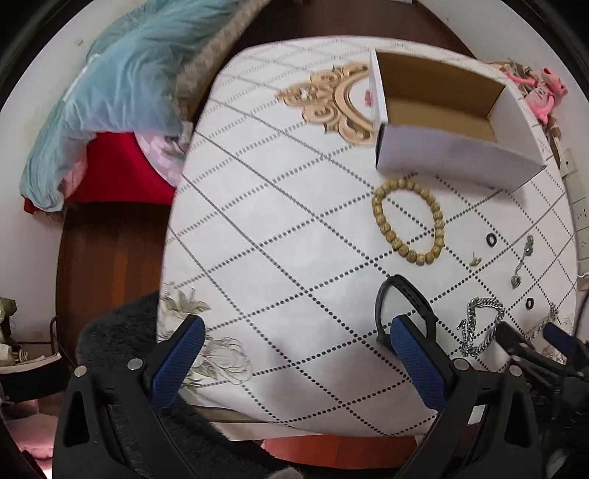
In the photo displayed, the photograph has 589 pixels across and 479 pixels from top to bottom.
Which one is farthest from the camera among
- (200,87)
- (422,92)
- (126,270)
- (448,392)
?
(126,270)

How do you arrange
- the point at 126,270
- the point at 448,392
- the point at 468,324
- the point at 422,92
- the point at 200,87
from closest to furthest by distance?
the point at 448,392
the point at 468,324
the point at 422,92
the point at 200,87
the point at 126,270

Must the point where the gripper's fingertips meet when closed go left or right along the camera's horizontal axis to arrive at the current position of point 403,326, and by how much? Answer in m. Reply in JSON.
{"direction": "right", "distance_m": 0.052}

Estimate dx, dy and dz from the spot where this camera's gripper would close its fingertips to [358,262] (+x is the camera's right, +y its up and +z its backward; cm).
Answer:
(5.4, 2.4, -6.0)

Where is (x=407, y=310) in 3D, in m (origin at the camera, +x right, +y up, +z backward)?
(0.097, -0.052, -0.174)

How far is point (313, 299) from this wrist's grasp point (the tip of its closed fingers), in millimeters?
66

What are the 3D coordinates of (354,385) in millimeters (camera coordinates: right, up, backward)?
(52, -120, -170)

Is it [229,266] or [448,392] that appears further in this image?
[229,266]

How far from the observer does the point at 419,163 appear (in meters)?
0.173

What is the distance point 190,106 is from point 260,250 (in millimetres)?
415

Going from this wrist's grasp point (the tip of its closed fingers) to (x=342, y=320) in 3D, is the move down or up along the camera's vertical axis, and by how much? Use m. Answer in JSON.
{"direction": "down", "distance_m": 0.025}

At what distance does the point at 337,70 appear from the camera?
24.0 centimetres

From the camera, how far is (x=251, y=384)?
0.188 meters

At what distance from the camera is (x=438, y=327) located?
0.539 ft

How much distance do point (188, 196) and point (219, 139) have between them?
8.3 centimetres

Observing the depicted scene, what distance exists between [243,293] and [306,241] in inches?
2.99

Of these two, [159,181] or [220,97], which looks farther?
[159,181]

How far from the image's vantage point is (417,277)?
177 millimetres

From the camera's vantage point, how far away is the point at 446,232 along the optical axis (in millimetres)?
178

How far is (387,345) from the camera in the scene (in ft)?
0.562

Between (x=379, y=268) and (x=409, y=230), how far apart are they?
1.81 inches

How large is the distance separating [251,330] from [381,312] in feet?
0.387

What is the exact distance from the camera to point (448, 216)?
0.589ft

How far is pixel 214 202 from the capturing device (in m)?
0.234

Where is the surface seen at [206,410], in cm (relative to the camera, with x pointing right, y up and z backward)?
(-10.1, -18.1, -19.3)

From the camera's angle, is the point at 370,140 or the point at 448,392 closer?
the point at 448,392

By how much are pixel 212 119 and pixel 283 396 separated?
34.9 cm
